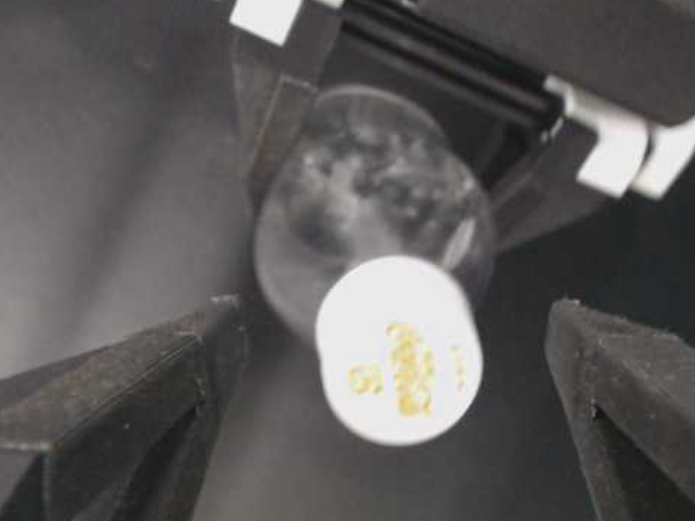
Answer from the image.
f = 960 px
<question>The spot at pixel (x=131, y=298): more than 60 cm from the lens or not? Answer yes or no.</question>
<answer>no</answer>
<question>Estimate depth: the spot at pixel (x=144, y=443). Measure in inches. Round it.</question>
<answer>approximately 4 in</answer>
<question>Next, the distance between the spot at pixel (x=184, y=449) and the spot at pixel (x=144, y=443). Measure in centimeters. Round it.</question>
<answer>approximately 2 cm</answer>
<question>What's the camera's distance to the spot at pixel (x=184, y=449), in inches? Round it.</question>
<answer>approximately 5 in</answer>
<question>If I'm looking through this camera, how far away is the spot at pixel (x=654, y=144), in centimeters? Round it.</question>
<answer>approximately 27 cm</answer>
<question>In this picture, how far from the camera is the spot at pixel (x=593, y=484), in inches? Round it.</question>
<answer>approximately 5 in</answer>
